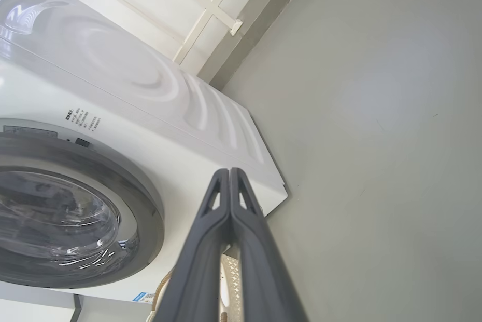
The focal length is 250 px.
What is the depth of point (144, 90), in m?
0.489
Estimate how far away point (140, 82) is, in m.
0.502
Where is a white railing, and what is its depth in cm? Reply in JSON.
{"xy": [208, 3], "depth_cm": 99.7}
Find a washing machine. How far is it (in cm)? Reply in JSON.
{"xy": [63, 141], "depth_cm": 37.0}
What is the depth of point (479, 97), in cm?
36.4
